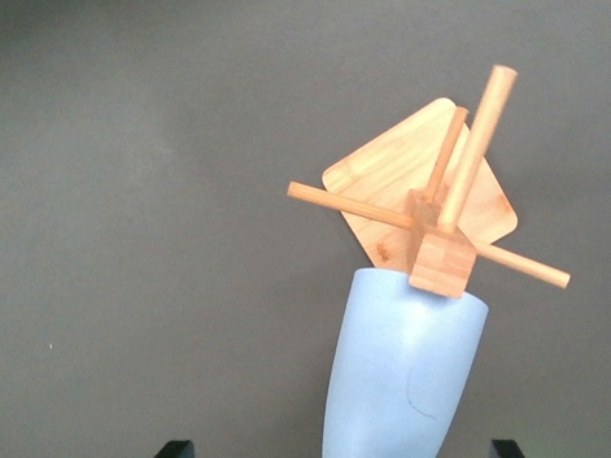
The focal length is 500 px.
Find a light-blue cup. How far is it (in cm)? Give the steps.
Pixel: (409, 340)
Edge pixels: (333, 366), (458, 400)
Size in pixels = √((458 − 333)² + (400 − 366)²) = 130 px
Actual size ≈ 6.7 cm
Depth = focal length × actual size ÷ size in pixels = 500 × 6.7 ÷ 130 = 25.8 cm
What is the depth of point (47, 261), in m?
0.592
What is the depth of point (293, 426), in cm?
62.8
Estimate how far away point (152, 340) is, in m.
0.610
